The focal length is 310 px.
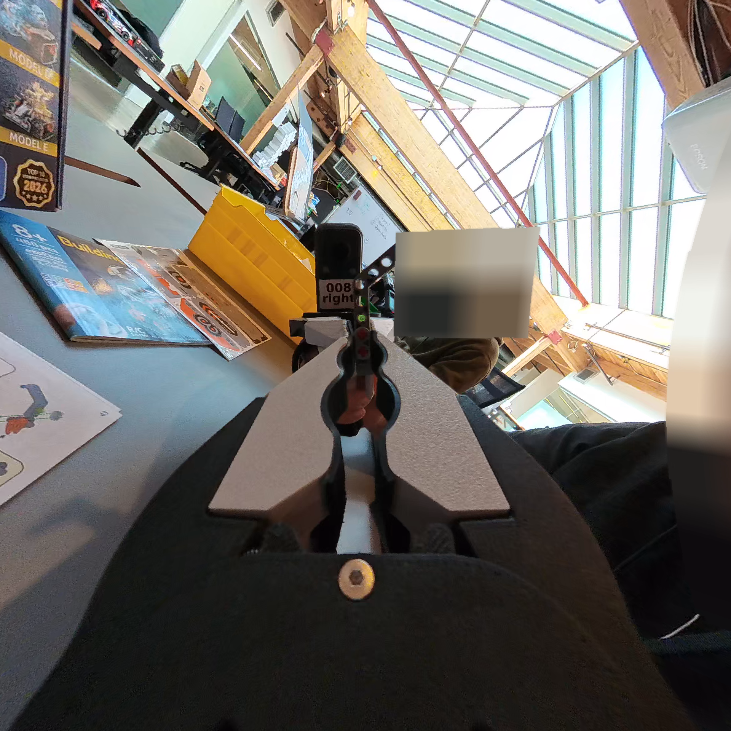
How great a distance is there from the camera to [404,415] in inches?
3.46

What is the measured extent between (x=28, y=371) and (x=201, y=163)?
5.788 meters

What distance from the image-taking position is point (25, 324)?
181 mm

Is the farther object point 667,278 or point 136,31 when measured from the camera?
point 667,278

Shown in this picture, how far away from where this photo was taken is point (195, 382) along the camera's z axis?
256 mm

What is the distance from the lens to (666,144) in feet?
13.042

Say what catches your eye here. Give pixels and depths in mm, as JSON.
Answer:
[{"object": "upright toy box", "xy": [27, 99], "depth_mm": 191}, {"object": "sticker sheet", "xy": [198, 292], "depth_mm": 365}, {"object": "grey table", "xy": [158, 387], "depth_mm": 222}, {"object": "yellow bin", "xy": [253, 253], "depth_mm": 442}, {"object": "bent grey holed beam", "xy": [363, 332], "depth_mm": 141}, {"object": "blue manual", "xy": [99, 288], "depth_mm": 241}]

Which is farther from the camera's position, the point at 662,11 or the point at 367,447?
the point at 662,11

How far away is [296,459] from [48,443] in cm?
15.3

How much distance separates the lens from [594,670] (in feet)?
0.134

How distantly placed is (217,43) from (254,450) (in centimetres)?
734.3

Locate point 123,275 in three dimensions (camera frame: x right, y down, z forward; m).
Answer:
(-0.220, -0.082, 0.279)

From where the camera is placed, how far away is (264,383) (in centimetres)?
33.9

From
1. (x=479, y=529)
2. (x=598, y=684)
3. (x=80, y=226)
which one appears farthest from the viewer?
(x=80, y=226)

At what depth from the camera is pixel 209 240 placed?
1.432ft

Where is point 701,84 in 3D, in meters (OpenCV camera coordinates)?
(1.900, -1.588, 1.735)

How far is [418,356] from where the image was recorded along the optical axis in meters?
1.149

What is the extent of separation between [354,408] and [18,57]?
0.300 m
